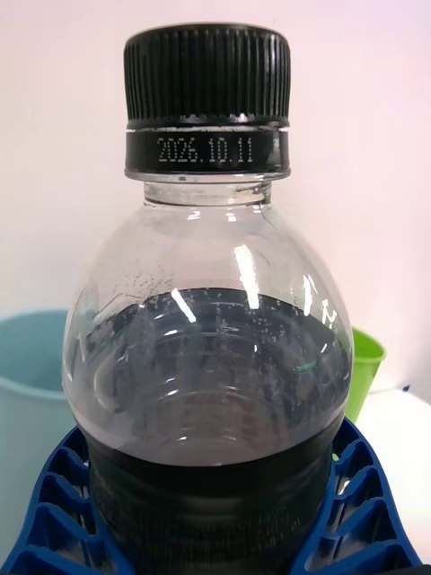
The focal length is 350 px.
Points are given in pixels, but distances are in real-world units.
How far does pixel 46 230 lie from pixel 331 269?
43.7 centimetres

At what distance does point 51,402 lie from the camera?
25.1 cm

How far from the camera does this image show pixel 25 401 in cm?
25.1

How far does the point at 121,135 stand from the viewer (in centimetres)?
36.5

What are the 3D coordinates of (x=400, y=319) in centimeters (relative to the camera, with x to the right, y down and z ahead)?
(40.1, 6.4, 75.3)

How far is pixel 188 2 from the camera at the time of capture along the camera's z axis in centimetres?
36.2

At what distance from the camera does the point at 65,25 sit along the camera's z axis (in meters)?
0.320

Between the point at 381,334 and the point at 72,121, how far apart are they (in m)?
0.682

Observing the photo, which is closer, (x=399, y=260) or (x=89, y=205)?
(x=89, y=205)

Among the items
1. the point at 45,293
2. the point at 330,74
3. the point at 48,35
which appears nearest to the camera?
the point at 48,35

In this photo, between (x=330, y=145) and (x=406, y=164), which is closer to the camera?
(x=330, y=145)

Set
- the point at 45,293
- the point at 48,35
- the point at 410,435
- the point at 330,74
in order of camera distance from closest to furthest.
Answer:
the point at 48,35 → the point at 45,293 → the point at 330,74 → the point at 410,435

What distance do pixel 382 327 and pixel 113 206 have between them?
59.9 cm

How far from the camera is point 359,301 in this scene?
663mm

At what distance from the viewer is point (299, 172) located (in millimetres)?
494

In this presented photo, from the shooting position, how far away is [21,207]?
13.59 inches

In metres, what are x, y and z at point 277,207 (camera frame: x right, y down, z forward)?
(0.090, -0.115, 0.498)

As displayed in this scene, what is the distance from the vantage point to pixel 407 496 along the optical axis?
552 millimetres

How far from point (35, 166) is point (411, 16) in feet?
1.777

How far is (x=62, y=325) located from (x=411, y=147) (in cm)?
60.1

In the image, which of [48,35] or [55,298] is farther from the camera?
[55,298]

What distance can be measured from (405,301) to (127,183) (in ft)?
2.045

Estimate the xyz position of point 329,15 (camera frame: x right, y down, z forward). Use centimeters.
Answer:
(14.5, -34.5, 44.0)
